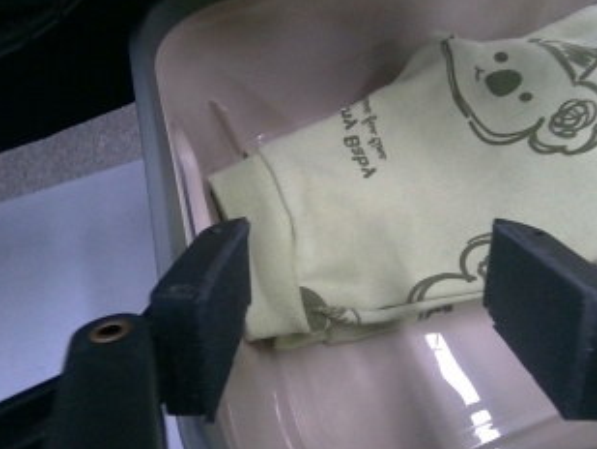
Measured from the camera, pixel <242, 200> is 15.3 centimeters away.
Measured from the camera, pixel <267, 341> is 16.0 centimeters away.
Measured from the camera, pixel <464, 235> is 15.2 centimeters away.
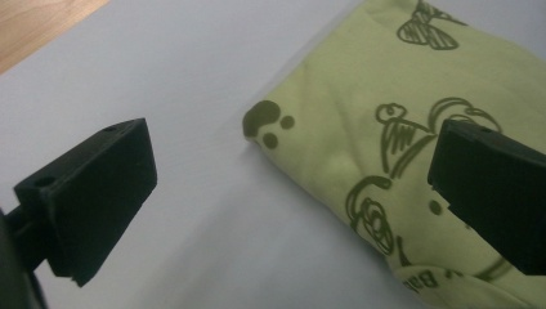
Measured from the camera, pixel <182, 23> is 19.5 centimeters away.
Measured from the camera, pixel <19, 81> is 17.9 centimeters away.
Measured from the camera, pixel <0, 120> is 16.9 centimeters away.
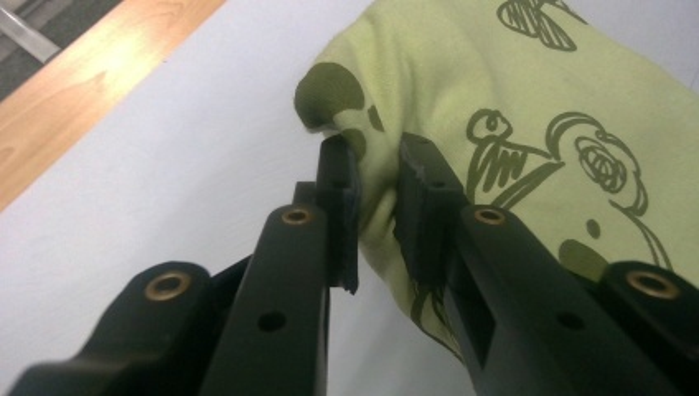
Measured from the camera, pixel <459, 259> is 8.0 centimeters away.
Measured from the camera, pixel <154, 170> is 21.9 centimeters away.
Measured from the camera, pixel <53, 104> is 26.4 centimeters away.
